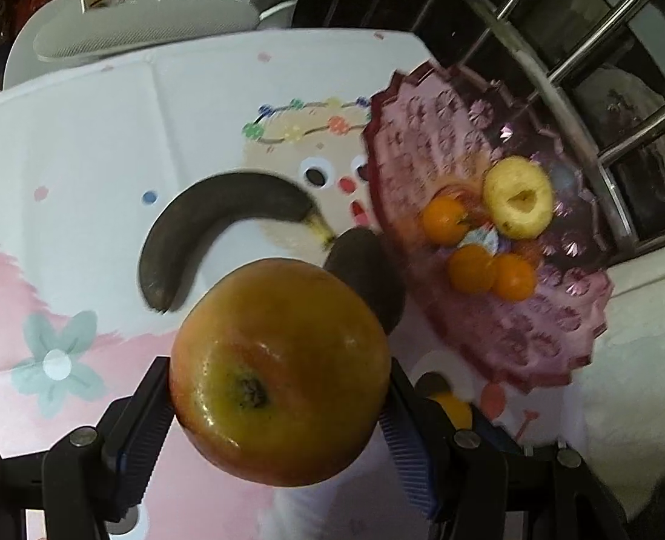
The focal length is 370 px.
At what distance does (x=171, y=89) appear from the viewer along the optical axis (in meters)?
0.269

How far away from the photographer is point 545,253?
329mm

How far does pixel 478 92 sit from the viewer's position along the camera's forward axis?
0.306 metres

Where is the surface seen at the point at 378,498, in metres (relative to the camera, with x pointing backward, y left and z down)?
(-0.235, -0.040, 0.165)

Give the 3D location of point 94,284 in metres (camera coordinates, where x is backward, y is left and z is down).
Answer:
(-0.211, 0.157, 0.010)

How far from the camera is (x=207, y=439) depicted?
0.084 metres

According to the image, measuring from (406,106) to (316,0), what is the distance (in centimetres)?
67.1

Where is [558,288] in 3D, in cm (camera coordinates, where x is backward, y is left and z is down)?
(-30.7, -21.6, 1.7)

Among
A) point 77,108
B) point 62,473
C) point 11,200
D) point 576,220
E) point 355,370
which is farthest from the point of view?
point 576,220

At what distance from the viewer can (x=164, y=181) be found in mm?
246

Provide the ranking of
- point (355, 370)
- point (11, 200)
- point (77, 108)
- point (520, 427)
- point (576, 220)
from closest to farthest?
point (355, 370) → point (11, 200) → point (77, 108) → point (520, 427) → point (576, 220)

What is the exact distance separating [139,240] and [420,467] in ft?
0.744

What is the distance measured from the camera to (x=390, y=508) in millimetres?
235

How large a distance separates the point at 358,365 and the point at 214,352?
0.034 metres

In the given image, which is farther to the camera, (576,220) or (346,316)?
(576,220)

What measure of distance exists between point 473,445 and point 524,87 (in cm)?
49.5

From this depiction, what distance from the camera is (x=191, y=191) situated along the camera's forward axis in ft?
0.738

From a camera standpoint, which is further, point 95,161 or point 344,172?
point 344,172

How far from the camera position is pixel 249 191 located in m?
0.237

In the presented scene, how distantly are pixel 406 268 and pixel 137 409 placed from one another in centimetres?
16.2

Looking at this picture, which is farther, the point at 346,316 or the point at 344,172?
the point at 344,172

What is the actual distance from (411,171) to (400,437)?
24.4 centimetres

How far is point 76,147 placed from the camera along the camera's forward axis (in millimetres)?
229
